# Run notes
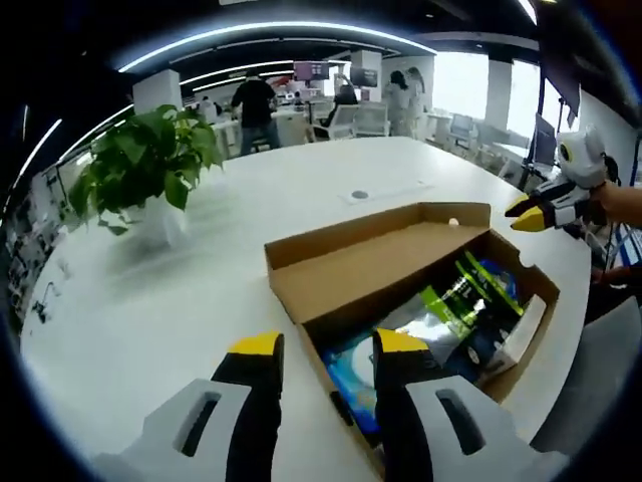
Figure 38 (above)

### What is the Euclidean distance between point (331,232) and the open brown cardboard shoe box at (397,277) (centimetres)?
Approximately 14.9 cm.

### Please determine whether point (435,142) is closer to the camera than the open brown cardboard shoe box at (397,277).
No.

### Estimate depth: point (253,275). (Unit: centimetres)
I'd estimate 31.7 cm.

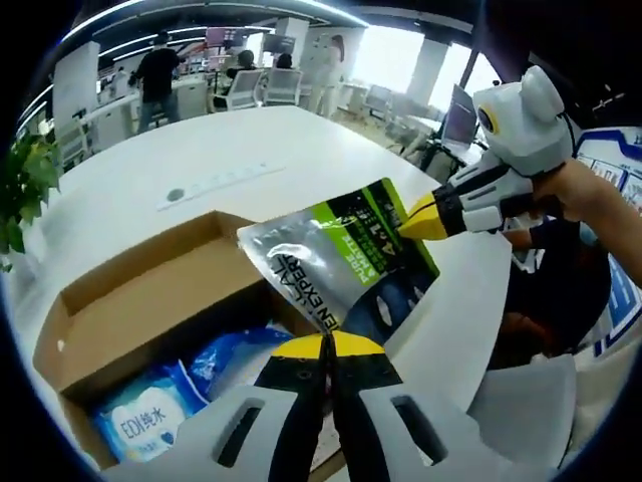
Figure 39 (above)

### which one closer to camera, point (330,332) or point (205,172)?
That's point (330,332).

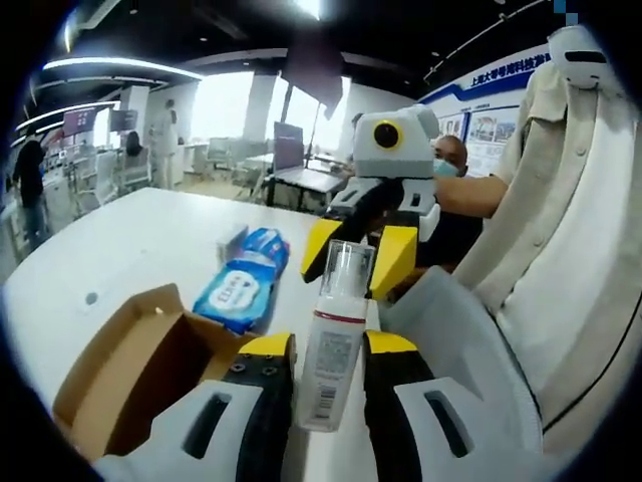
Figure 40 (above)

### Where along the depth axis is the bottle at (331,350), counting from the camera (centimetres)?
Depth: 9.6 cm.

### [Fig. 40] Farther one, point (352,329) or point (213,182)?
Point (213,182), by depth.

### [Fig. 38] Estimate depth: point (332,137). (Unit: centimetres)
Its depth is about 246.6 cm.

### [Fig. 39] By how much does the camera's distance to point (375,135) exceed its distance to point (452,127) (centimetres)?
My estimate is 278.5 cm.

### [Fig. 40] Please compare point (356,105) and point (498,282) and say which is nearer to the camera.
Should be point (498,282).

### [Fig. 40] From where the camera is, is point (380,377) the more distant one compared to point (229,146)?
No.

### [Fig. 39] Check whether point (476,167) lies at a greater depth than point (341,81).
No.

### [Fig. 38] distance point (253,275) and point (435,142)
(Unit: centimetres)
It comes to 512.4 cm.

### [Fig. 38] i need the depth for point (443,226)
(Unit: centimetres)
Roughly 32.1 cm from the viewpoint.

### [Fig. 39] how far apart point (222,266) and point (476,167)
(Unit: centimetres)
27.2 cm

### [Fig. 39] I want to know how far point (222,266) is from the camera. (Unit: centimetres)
Somewhere near 19.6 cm.

